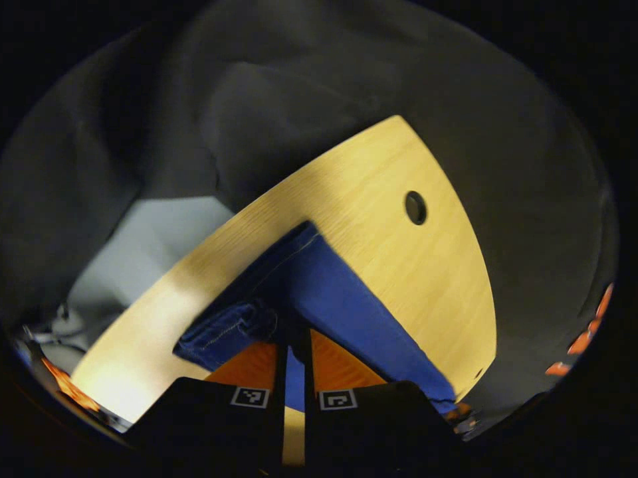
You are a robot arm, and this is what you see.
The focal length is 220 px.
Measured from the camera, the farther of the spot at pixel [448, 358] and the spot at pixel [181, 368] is the spot at pixel [448, 358].
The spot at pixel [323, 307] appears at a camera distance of 21.3 centimeters.
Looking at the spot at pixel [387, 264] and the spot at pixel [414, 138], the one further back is the spot at pixel [414, 138].
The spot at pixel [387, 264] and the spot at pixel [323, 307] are 11.6 centimeters apart.
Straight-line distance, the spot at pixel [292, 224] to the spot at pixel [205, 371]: 20.3 centimeters.
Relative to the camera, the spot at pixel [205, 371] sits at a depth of 15.2 centimeters.
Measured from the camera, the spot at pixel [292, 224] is 21.9 centimeters away.
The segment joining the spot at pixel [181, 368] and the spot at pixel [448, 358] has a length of 51.5 centimeters.
